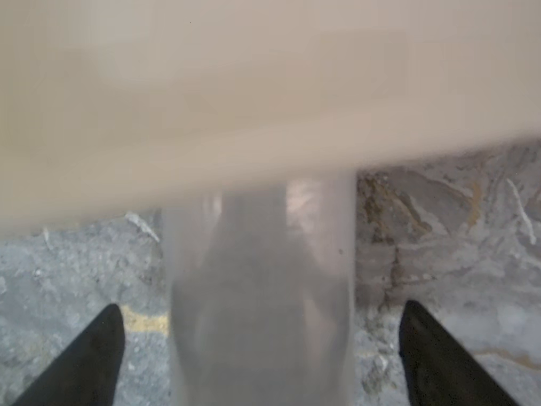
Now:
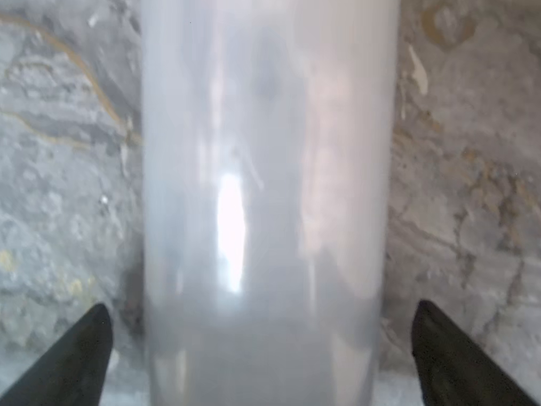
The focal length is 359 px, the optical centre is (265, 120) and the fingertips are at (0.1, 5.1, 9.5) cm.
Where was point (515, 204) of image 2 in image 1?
[378, 202]
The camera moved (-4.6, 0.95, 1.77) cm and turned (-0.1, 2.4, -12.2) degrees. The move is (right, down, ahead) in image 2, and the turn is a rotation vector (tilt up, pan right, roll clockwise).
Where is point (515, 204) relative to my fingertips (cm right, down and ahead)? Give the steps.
Same point in image 1: (378, 202)
Lens distortion: small
With the camera's turn undone = (378, 202) rotated by (0.1, -2.4, 12.2) degrees = (342, 221)
Shift in x = 342 − 515 = -173 px
Pixels from centre = 342 − 265 = 77 px
Depth = (focal length × move right − pixels from centre × move ahead) / shift = (359 × (-4.6) − 77 × 1.77) / (-173) = (-1651.4 − 136.29) / (-173) = -1787.69 / (-173) = 10.3 cm
Right of the camera = (x − centre x) × depth / focal length = (515 − 265) × 10.3 / 359 = 7.2 cm
Down from the camera = (y − centre y) × depth / focal length = (204 − 120) × 10.3 / 359 = 2.4 cm
From the fingertips = (right, down, depth) − fingertips = (7.2, 2.4, 10.3) − (0.1, 5.1, 9.5) = (7.1, -2.7, 0.8) cm
Between the fingers? no
